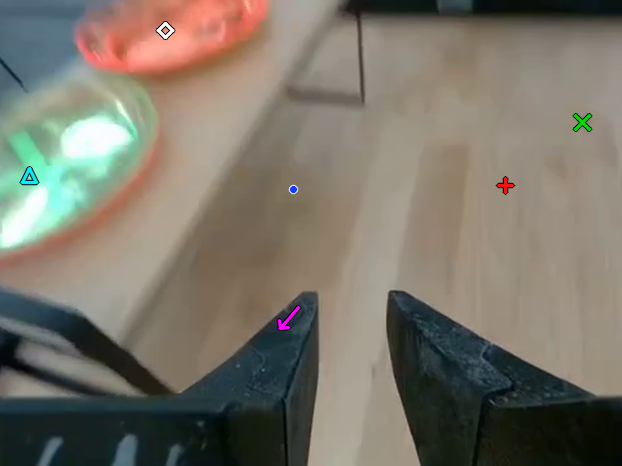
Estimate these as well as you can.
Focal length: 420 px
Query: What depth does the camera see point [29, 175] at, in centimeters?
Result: Approx. 26.8 centimetres.
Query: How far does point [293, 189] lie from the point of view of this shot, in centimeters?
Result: Approx. 43.7 centimetres.
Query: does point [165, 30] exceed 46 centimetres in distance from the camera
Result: No.
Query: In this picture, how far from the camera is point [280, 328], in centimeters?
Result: Approx. 7.9 centimetres.
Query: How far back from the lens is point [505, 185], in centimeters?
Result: Approx. 40.4 centimetres.
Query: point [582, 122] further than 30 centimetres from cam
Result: Yes.
